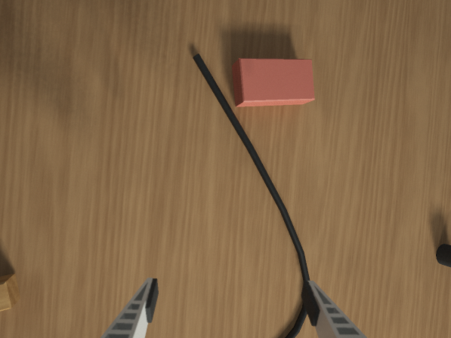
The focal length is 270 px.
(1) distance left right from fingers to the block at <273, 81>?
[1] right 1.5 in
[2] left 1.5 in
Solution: [1]
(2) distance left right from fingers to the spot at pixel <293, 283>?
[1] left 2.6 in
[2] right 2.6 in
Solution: [2]
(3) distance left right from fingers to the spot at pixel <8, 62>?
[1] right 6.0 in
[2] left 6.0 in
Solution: [2]
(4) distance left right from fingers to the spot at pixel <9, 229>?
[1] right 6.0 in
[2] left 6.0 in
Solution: [2]
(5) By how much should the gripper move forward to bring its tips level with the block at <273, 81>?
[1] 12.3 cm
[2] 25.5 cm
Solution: [1]
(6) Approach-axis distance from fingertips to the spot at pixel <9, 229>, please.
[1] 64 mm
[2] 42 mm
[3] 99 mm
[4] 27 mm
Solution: [2]
